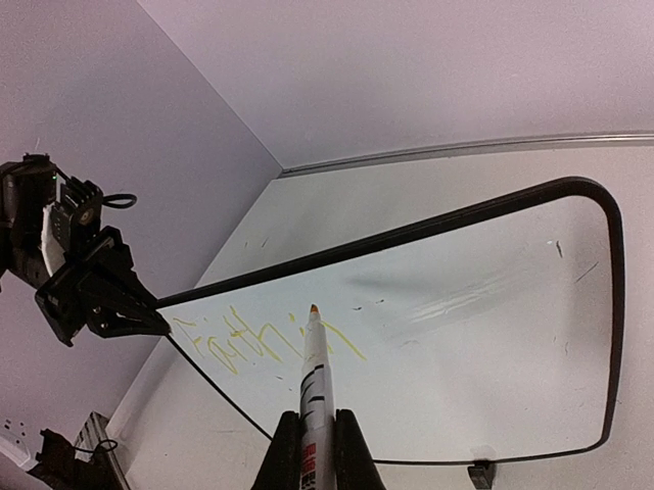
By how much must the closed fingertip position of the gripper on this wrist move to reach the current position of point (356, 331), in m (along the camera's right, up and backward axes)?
(0.017, 0.006, -0.087)

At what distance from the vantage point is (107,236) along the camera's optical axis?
280 mm

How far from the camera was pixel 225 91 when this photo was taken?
2.443 feet

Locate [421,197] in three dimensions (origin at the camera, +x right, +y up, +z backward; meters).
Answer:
(0.148, 0.071, -0.495)

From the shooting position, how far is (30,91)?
0.474m

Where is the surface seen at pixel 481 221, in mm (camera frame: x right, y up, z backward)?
(61, 9, -123)

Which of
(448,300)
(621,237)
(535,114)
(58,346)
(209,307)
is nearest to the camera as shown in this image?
(621,237)

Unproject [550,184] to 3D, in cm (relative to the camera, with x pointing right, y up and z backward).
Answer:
(8.3, 2.2, -10.7)

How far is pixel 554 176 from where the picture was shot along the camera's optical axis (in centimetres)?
36.7

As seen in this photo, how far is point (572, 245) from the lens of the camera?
0.112 m

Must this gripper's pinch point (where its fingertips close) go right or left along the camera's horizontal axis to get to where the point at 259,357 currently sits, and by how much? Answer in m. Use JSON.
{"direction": "left", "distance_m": 0.044}

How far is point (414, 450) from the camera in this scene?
0.785ft

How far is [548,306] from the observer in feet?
0.433

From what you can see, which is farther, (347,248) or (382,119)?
(382,119)

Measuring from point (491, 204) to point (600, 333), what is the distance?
0.300ft

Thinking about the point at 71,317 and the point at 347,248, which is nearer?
the point at 347,248

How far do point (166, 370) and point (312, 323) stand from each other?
0.577 metres

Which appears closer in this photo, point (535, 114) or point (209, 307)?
point (209, 307)

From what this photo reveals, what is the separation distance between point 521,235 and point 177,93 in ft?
2.543

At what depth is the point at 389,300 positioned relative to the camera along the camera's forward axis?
0.162 m

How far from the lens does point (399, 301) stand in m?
0.160

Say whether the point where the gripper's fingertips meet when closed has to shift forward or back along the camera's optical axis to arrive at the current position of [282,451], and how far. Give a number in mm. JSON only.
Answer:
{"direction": "back", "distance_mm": 23}

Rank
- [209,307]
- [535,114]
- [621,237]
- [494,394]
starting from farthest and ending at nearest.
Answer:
[535,114]
[209,307]
[494,394]
[621,237]

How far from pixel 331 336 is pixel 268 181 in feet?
2.404

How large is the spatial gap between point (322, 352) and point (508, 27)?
44.5cm

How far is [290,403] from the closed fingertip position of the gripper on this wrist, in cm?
17.8

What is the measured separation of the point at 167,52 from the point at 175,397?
71.4cm
